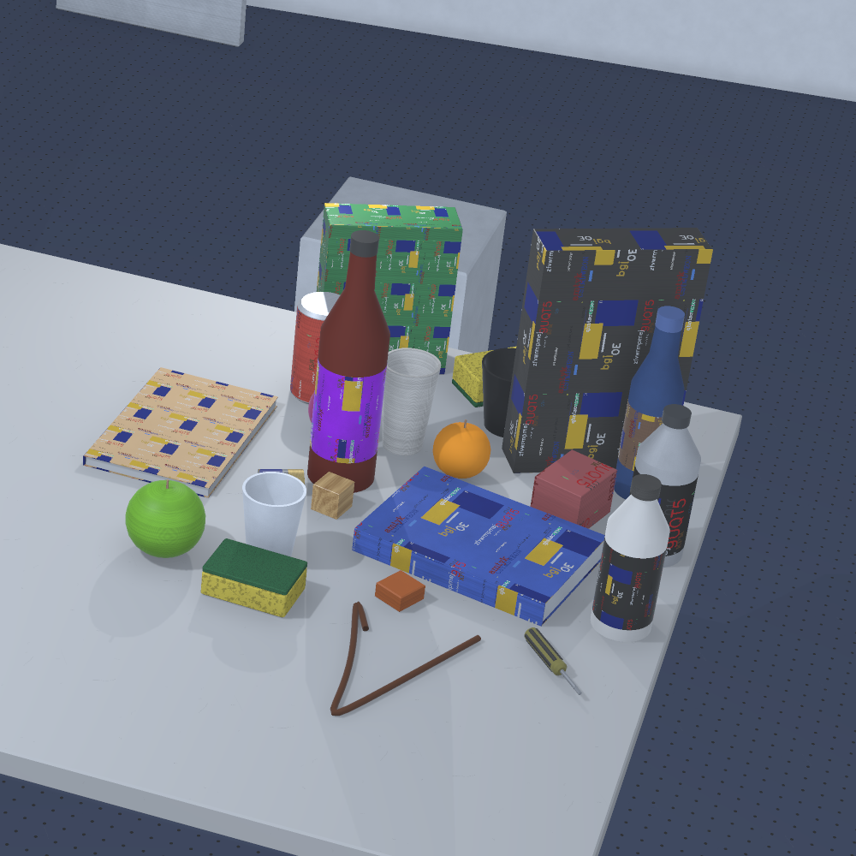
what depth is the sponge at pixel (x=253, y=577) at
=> approximately 235 cm
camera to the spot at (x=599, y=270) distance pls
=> approximately 252 cm
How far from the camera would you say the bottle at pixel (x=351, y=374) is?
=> approximately 249 cm
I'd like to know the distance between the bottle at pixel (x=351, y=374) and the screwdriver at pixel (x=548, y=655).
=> approximately 39 cm
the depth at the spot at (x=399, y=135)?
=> approximately 544 cm
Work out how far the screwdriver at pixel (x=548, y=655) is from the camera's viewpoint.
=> approximately 232 cm
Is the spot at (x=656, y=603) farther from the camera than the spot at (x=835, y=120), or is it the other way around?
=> the spot at (x=835, y=120)
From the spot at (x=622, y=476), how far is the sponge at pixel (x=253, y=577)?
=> approximately 48 cm
